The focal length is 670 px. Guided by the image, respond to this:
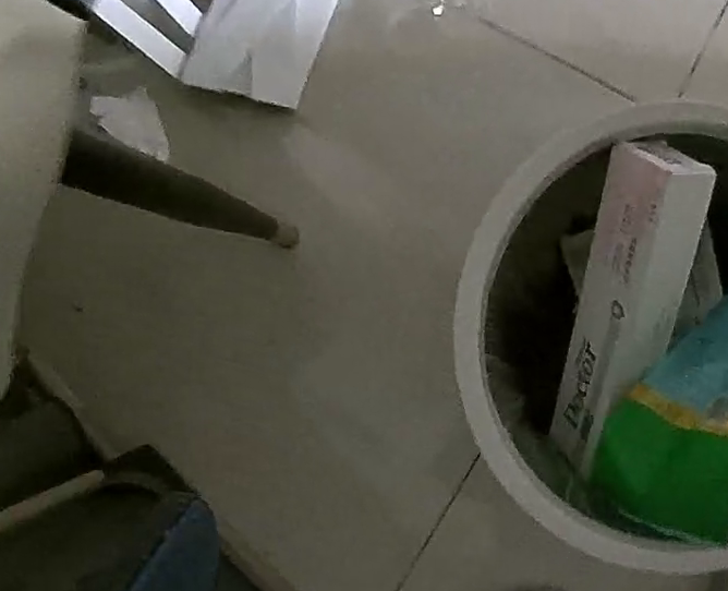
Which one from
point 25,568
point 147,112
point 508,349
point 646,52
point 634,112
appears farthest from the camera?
point 147,112

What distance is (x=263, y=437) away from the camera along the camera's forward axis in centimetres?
63.0

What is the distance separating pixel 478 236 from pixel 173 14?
427mm

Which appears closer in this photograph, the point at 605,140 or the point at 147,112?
the point at 605,140

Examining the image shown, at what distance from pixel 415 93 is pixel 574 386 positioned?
342 mm

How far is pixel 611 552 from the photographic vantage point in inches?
12.31

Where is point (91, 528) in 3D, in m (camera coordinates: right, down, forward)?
(-0.243, 0.195, 0.521)

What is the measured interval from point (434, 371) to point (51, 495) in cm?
35.6

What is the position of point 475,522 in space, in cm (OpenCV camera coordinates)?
(9.8, 20.8, 58.1)

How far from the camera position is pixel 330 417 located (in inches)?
24.21

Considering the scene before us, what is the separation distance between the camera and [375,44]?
24.33 inches

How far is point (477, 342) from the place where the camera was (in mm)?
332

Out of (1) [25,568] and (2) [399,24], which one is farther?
(2) [399,24]

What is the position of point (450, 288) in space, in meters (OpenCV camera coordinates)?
(0.077, -0.006, 0.594)

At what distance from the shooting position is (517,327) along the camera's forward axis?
1.311ft

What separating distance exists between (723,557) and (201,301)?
512mm

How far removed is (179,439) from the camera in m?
0.650

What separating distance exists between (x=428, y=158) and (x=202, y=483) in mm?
386

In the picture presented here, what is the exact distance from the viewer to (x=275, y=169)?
0.635 meters

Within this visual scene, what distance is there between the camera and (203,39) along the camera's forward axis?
2.049 feet

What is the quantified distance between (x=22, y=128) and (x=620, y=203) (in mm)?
285

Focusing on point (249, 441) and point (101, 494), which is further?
point (249, 441)

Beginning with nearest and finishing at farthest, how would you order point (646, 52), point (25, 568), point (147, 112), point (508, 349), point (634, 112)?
1. point (634, 112)
2. point (508, 349)
3. point (25, 568)
4. point (646, 52)
5. point (147, 112)
